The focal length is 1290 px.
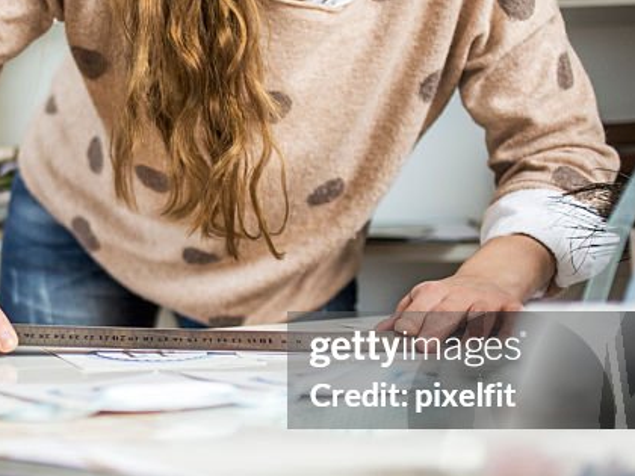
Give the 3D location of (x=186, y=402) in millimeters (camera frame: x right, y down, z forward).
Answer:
(-70, 89, 696)

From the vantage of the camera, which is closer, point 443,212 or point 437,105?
point 437,105

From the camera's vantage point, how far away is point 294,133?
3.77ft

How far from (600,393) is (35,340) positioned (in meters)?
0.39

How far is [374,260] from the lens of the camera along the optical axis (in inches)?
81.2

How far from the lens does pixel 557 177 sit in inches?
41.5

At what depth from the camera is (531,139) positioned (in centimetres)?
112

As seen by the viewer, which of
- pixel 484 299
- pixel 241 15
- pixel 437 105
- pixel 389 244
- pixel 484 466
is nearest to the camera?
pixel 484 466

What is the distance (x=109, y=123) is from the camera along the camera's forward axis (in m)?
1.19

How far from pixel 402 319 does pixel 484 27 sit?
0.42m

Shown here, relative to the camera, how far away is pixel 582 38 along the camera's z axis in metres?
2.18

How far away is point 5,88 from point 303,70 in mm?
1223

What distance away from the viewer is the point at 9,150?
2.00m

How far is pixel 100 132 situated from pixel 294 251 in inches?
8.6

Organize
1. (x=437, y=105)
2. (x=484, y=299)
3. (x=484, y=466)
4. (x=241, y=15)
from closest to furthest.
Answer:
(x=484, y=466) → (x=484, y=299) → (x=241, y=15) → (x=437, y=105)

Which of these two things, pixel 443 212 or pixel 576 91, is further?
pixel 443 212

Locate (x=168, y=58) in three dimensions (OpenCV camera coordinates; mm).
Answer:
(-119, -144, 1026)

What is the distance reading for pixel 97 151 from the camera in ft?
4.03

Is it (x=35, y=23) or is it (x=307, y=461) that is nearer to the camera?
(x=307, y=461)

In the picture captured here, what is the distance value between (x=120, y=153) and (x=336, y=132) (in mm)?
200

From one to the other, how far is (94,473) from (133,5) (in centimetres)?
60

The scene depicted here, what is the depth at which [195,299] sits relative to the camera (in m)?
1.24

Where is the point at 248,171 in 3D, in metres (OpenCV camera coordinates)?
(-0.06, -0.06, 1.08)
